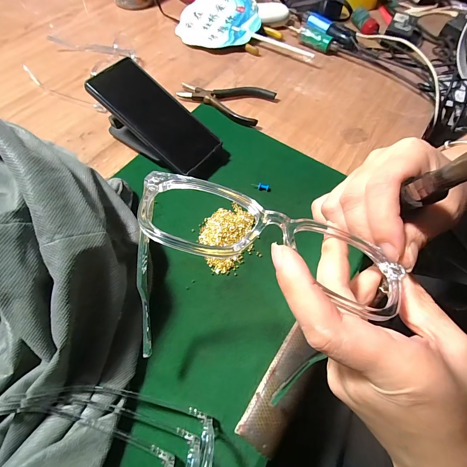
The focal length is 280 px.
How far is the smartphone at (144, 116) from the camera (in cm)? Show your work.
Opposite edges: (97, 74), (202, 169)
Physical size across the view ≈ 17.8 cm
Size in the image = √((202 - 97)² + (169 - 74)²) = 142 px
Depth = focal length × physical size / size in the image = 280 × 17.8 / 142 = 35.1 cm
